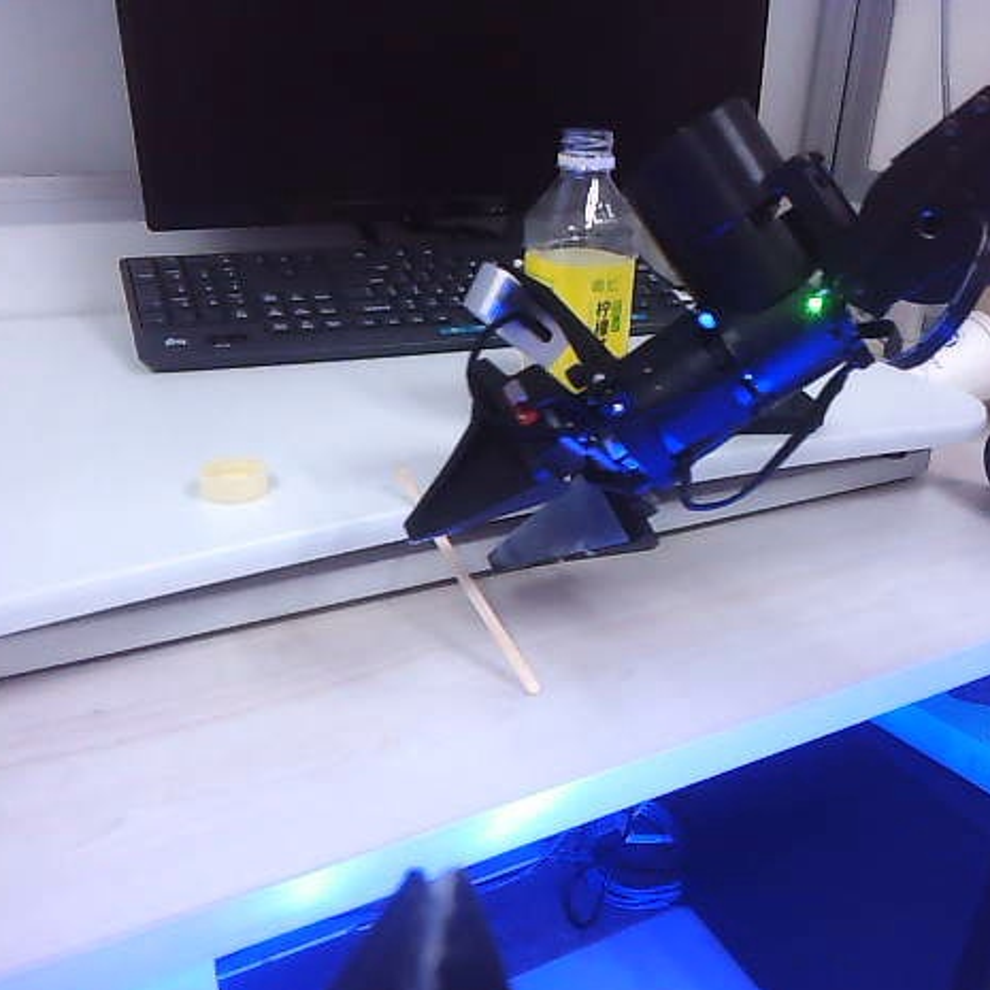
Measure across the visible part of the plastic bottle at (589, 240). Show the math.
True span ≈ 6.6 cm
Opposite edges: (523, 235), (636, 244)
Span in pixels = √((636 − 523)² + (244 − 235)²) = 113 px
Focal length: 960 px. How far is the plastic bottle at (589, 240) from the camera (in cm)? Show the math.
Depth = focal length × true span ÷ span in pixels = 960 × 6.6 ÷ 113 = 56.1 cm
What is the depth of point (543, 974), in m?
1.15
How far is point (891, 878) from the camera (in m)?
0.92
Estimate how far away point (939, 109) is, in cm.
102.8
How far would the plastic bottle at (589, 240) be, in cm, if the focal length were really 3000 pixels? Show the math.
Depth = focal length × true span ÷ span in pixels = 3000 × 6.6 ÷ 113 = 175.2 cm
